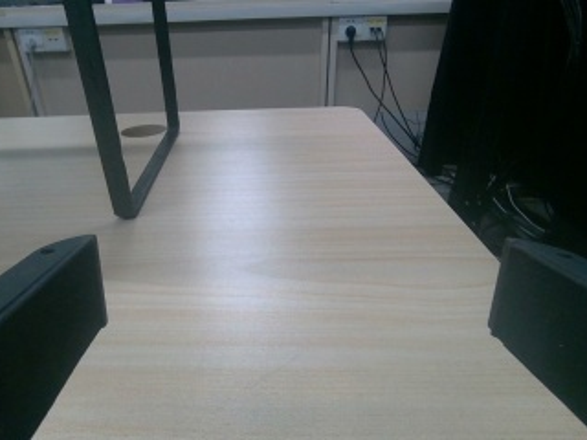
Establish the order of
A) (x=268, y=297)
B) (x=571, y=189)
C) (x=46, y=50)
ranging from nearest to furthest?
1. (x=268, y=297)
2. (x=571, y=189)
3. (x=46, y=50)

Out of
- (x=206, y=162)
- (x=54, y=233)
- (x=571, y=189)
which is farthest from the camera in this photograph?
(x=571, y=189)

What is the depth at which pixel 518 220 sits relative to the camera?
1294 mm

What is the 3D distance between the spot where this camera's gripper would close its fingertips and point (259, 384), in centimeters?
5.1

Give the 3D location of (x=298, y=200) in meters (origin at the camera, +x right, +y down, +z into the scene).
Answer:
(0.002, -0.012, 0.254)

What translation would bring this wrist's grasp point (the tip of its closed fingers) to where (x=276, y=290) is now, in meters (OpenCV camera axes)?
(-0.007, 0.024, 0.061)

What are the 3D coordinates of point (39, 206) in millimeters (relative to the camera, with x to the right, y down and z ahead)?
(-167, -9, 248)

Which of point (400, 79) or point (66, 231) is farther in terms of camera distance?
point (400, 79)

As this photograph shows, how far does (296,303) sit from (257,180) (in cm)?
13.6

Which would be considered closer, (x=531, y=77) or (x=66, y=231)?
(x=66, y=231)

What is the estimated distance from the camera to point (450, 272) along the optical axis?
18.7 centimetres

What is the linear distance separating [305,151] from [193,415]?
0.254 m

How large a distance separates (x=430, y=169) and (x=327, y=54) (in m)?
0.574

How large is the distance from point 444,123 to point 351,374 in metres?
1.217

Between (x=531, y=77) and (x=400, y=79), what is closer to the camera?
(x=531, y=77)

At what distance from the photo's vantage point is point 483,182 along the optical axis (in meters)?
1.230

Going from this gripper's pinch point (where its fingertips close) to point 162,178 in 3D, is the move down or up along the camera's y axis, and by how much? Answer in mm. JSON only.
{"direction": "up", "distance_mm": 37}

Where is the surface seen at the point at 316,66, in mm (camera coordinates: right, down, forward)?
(83, -578, 1517)

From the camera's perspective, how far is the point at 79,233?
8.59 inches

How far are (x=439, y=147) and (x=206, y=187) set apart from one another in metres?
1.120

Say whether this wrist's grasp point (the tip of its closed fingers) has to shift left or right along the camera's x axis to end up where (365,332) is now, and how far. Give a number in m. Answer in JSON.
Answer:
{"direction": "right", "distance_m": 0.028}

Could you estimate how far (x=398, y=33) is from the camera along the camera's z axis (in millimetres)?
1467

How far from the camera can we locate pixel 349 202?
0.252 m

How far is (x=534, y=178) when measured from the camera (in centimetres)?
120.8

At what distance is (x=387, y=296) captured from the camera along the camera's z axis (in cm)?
17.2

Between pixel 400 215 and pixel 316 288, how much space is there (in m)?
0.087

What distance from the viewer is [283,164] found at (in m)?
0.314
